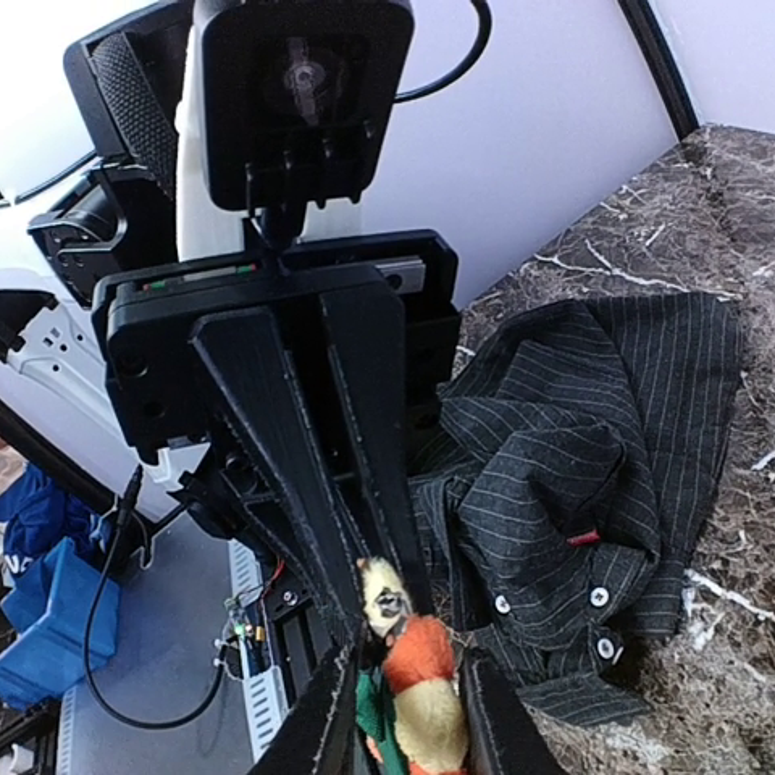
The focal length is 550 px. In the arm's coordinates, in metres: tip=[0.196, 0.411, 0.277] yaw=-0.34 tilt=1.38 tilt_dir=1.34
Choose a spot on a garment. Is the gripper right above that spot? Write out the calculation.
Garment: pixel (564, 483)
Where the gripper would land: (410, 669)
Gap right in the picture: about 0.011 m
Gap up in the picture: about 0.157 m
Picture right, in the arm's axes = (cos(yaw), sin(yaw)) = (cos(-0.34), sin(-0.34)) = (0.943, -0.333)
Picture up, in the arm's axes = (-sin(yaw), cos(yaw)) = (0.333, 0.943)
Move = gap right * picture right + gap up * picture up = 0.011 * (0.943, -0.333) + 0.157 * (0.333, 0.943) = (0.063, 0.144) m
Goal = tip + move = (0.196, 0.411) + (0.063, 0.144) = (0.259, 0.555) m
Length of the move = sqrt(0.063^2 + 0.144^2) = 0.157 m
Lined up (within 0.02 m)? 0.157 >= 0.02, so no
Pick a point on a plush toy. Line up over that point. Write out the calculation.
Plush toy: pixel (431, 735)
Where the gripper would land: (410, 669)
Gap right in the picture: about 0.007 m
Gap up in the picture: about -0.016 m
Picture right, in the arm's axes = (cos(yaw), sin(yaw)) = (cos(-0.34), sin(-0.34)) = (0.943, -0.333)
Picture up, in the arm's axes = (-sin(yaw), cos(yaw)) = (0.333, 0.943)
Move = gap right * picture right + gap up * picture up = 0.007 * (0.943, -0.333) + (-0.016) * (0.333, 0.943) = (0.001, -0.017) m
Goal = tip + move = (0.196, 0.411) + (0.001, -0.017) = (0.197, 0.394) m
Length of the move = sqrt(0.001^2 + (-0.017)^2) = 0.017 m
Already lined up (within 0.02 m)? 0.017 < 0.02, so yes
